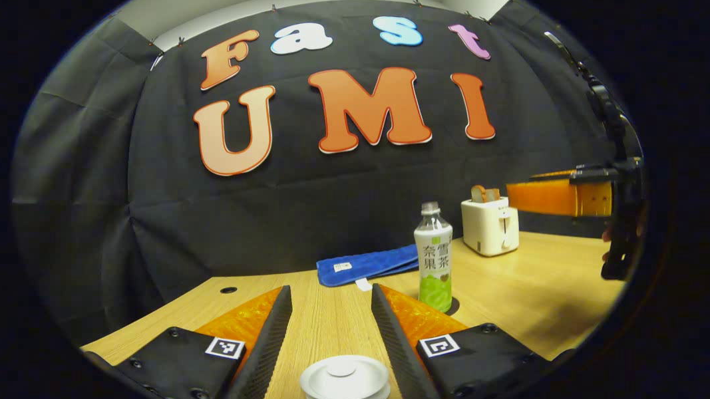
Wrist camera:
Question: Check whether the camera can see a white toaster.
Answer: Yes.

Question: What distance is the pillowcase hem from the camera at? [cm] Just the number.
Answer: Not in the image.

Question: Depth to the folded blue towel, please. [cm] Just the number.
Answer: 59.7

